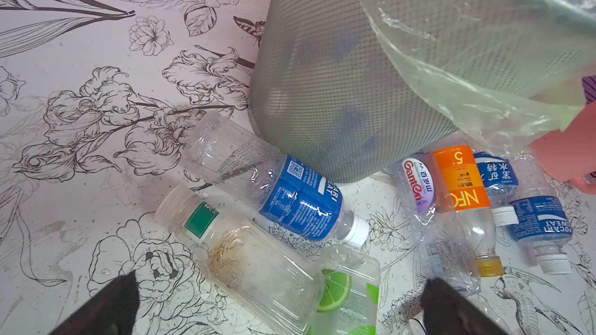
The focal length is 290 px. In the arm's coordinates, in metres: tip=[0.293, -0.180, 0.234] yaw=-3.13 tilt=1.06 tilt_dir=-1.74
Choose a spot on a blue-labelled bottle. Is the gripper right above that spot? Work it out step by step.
Blue-labelled bottle: at (226, 156)
Spot straight below the gripper: (208, 313)
Error right in the picture: about 0.001 m
Error up in the picture: about 0.147 m
Picture right, in the arm's axes = (cos(yaw), sin(yaw)) = (cos(-3.13), sin(-3.13)) = (-1.000, -0.012)
Picture up, in the arm's axes = (-sin(yaw), cos(yaw)) = (0.012, -1.000)
Move = error right * picture right + error up * picture up = 0.001 * (-1.000, -0.012) + 0.147 * (0.012, -1.000) = (0.001, -0.147) m
Goal = tip + move = (0.293, -0.180) + (0.001, -0.147) = (0.294, -0.327) m
Distance to move = sqrt(0.001^2 + (-0.147)^2) = 0.147 m
Lined up (within 0.02 m)? 0.147 >= 0.02, so no
